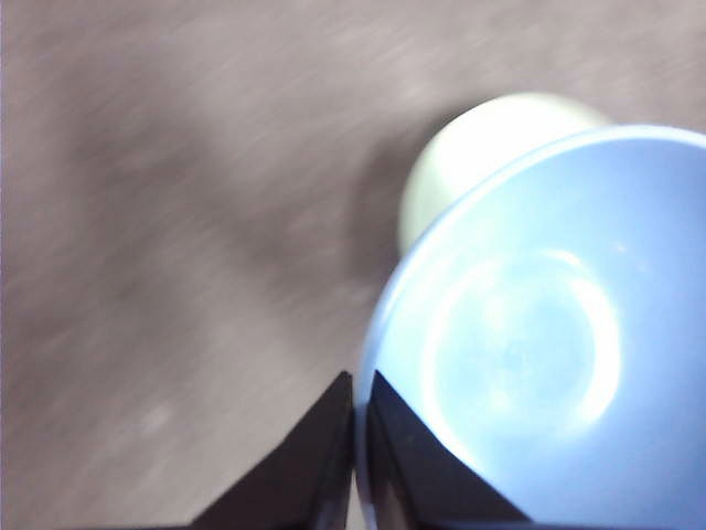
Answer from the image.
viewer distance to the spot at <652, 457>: 0.159 m
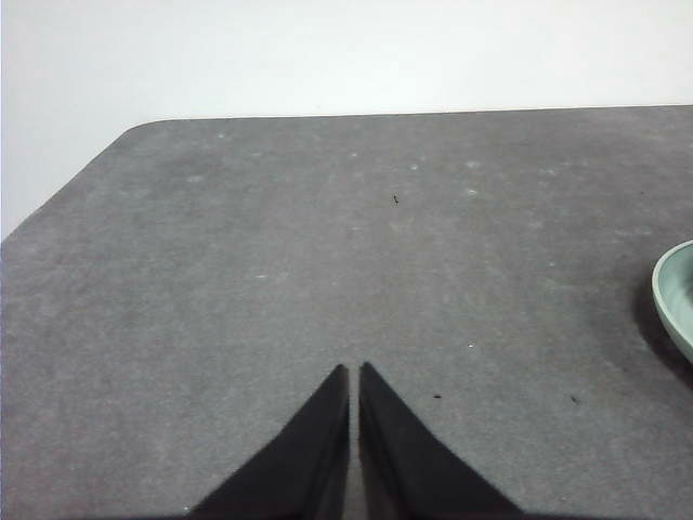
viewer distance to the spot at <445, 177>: 0.513 m
